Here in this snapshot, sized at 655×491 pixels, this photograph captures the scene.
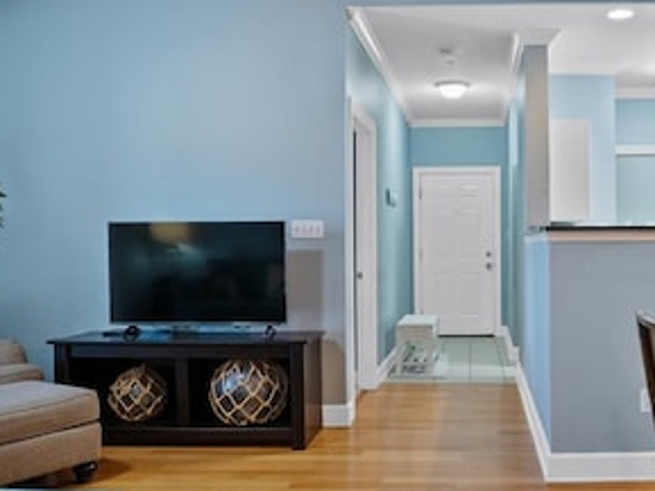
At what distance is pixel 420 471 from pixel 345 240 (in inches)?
59.3

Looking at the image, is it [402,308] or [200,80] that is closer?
[200,80]

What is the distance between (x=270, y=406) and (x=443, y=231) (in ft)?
14.8

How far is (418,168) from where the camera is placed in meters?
8.28

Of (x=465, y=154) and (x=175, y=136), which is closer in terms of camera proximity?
(x=175, y=136)

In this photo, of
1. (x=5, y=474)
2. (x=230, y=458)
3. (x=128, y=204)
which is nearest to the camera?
(x=5, y=474)

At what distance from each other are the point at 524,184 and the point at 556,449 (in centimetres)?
198

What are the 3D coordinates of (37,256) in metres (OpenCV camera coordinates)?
(-1.70, 0.07, 4.94)

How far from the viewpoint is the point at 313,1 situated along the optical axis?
14.7 ft

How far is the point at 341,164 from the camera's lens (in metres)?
4.51

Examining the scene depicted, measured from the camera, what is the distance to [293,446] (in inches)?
163

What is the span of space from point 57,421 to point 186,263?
1.16 metres

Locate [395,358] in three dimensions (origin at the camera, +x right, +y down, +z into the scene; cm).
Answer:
(62, 100, 660)

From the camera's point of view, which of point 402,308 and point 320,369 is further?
point 402,308

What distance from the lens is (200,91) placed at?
4.67m

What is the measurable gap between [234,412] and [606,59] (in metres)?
3.61

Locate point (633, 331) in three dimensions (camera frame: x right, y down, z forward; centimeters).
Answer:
(140, 40, 321)

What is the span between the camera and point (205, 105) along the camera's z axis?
4663 mm

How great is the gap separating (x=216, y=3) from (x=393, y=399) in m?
2.82

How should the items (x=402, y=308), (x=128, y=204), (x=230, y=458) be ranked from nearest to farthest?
(x=230, y=458), (x=128, y=204), (x=402, y=308)

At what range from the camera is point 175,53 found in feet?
15.5

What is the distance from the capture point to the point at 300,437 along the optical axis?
13.6 ft

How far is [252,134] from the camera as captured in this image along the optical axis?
15.1 feet
